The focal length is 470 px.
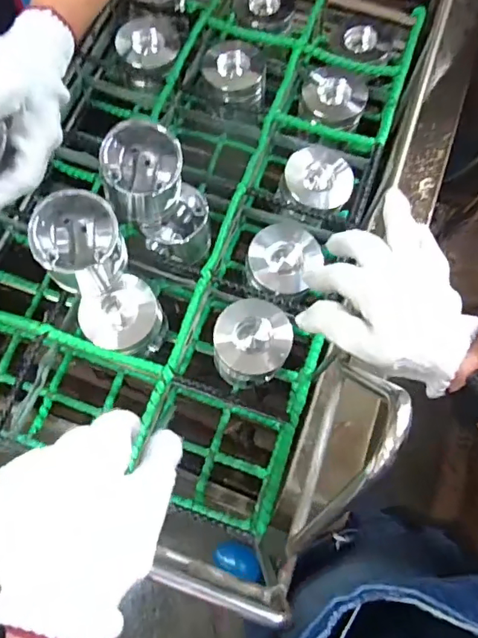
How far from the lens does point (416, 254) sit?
0.396 m

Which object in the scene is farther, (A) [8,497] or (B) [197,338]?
(B) [197,338]

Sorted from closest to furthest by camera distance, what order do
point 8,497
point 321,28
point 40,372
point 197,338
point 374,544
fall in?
point 8,497 → point 374,544 → point 40,372 → point 197,338 → point 321,28

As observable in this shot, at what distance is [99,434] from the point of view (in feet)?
1.001

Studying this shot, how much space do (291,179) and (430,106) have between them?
27.9 cm

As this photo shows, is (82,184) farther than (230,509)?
Yes

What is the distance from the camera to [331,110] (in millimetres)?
692

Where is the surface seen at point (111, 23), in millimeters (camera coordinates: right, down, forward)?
(-209, -486, 767)

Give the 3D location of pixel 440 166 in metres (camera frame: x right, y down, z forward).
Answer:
(0.311, -0.235, 0.719)

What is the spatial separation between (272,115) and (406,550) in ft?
1.845

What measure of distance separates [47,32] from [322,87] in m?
0.405

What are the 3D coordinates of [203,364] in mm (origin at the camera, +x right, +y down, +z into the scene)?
(-57, 72, 741)

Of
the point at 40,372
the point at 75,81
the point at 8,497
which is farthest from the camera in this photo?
the point at 75,81

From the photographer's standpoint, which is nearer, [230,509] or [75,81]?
[230,509]

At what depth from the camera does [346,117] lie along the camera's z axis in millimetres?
695

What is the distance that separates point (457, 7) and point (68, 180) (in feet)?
2.359

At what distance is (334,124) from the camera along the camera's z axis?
0.704 meters

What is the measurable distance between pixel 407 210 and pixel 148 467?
305mm

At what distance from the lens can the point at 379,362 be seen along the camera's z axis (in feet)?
1.166

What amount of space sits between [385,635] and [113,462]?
0.589ft

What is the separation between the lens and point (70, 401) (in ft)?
2.072

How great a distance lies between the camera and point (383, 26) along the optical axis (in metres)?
0.704

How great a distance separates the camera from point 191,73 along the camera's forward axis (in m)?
0.721
